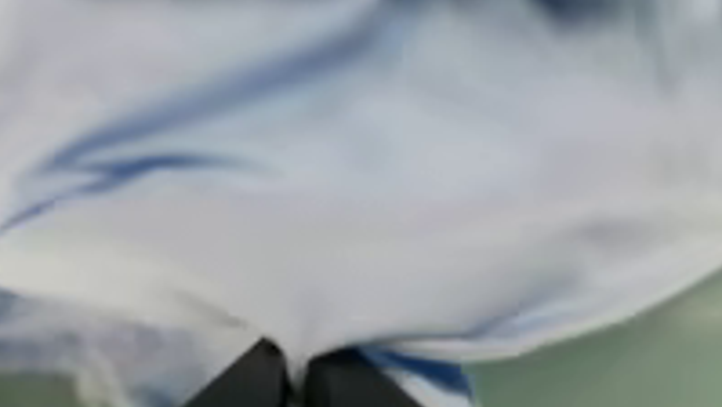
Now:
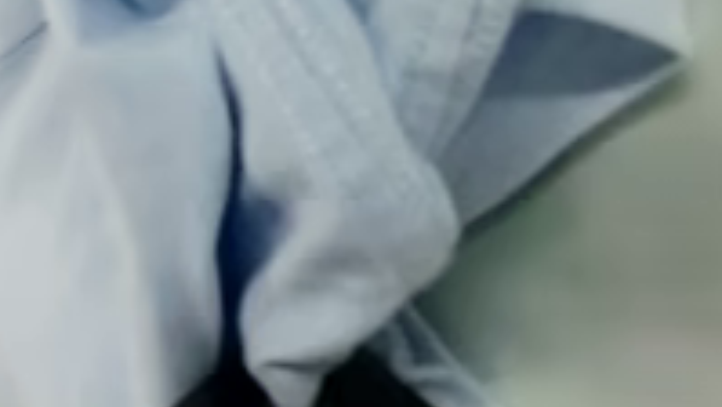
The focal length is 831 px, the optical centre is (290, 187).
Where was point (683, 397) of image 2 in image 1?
out of view
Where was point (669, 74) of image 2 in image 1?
out of view
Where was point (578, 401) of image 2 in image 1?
out of view
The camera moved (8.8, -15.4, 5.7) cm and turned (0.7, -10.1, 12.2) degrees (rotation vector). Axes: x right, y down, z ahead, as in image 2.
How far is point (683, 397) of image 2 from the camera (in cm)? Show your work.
Match in image 1: out of view, so can't triangulate
Depth ~ 13.7 cm
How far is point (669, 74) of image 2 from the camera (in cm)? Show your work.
Match in image 1: out of view, so can't triangulate
Depth ~ 12.5 cm
